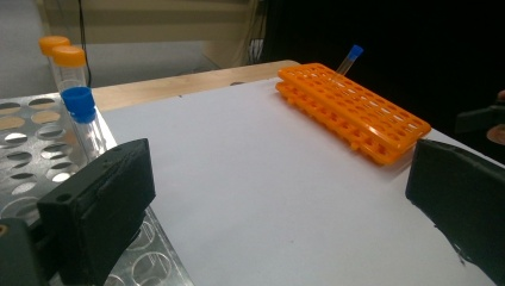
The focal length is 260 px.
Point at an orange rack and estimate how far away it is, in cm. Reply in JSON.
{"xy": [381, 129], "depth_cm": 36.4}
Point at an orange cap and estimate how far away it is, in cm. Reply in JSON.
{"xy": [69, 56], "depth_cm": 19.3}
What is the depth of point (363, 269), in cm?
24.2
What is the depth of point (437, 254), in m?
0.273
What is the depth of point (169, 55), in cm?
218.8
